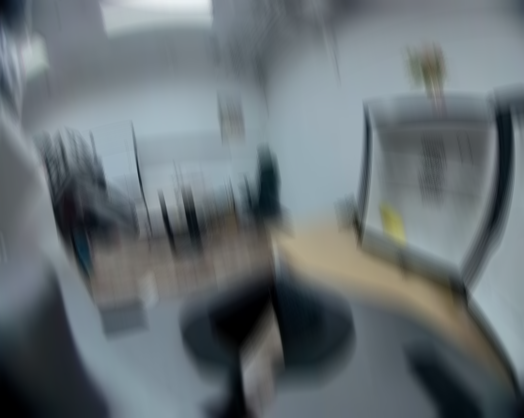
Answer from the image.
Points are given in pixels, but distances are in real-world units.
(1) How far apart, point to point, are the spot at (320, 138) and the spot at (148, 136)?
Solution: 2.74 metres.
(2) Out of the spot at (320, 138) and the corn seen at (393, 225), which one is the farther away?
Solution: The spot at (320, 138).
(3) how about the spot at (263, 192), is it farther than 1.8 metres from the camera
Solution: Yep.
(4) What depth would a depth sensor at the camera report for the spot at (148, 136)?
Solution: 1.95 metres.
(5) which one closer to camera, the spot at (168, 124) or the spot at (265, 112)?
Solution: The spot at (168, 124).
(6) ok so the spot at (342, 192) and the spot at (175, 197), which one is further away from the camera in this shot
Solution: The spot at (175, 197).
